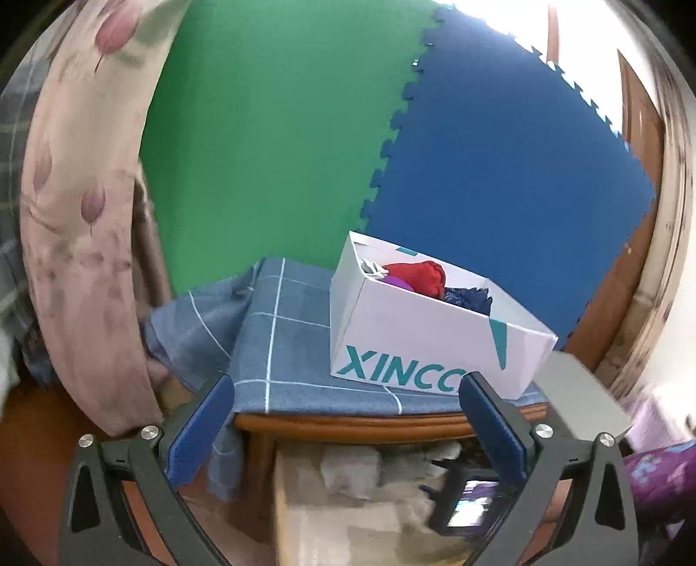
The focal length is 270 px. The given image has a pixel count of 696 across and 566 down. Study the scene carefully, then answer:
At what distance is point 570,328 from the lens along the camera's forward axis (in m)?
0.776

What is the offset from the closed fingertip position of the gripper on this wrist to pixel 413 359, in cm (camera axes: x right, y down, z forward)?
(6.9, 3.1, 13.6)

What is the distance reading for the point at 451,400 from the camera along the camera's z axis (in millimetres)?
284

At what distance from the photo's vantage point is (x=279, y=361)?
26.4 cm

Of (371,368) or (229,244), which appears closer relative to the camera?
(371,368)

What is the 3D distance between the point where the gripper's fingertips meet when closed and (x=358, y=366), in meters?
0.143

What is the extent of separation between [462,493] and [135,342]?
1.983 feet

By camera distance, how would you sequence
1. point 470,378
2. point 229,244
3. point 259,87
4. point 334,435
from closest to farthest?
1. point 470,378
2. point 334,435
3. point 259,87
4. point 229,244

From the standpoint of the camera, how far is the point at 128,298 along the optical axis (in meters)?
0.406

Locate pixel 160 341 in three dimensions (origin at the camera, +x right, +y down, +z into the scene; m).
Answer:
(-0.378, 0.092, 0.445)

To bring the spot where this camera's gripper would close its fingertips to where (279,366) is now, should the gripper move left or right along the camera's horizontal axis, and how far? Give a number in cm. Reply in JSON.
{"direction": "left", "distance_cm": 6.6}

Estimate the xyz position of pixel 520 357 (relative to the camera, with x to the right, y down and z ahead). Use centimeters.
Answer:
(21.7, 7.7, 27.7)

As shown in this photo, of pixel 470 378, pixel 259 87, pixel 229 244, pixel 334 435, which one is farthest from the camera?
pixel 229 244

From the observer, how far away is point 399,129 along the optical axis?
1.604 ft

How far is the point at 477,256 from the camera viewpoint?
627 mm

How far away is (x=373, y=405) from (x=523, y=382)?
0.230 metres

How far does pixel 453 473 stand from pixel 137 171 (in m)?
0.818

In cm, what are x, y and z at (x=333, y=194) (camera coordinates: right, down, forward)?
(-2.8, -22.3, 56.0)

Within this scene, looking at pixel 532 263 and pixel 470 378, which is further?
pixel 532 263

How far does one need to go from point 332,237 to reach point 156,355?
47.4 centimetres

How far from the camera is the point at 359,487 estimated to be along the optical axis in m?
0.336

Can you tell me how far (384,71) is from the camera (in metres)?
0.408

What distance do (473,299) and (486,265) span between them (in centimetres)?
36.5

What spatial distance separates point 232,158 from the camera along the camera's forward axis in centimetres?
50.0

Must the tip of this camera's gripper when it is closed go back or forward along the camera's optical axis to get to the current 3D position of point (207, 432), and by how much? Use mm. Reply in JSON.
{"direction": "back", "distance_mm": 49}

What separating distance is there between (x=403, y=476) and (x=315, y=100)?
72.4 centimetres

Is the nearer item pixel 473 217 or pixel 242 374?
pixel 242 374
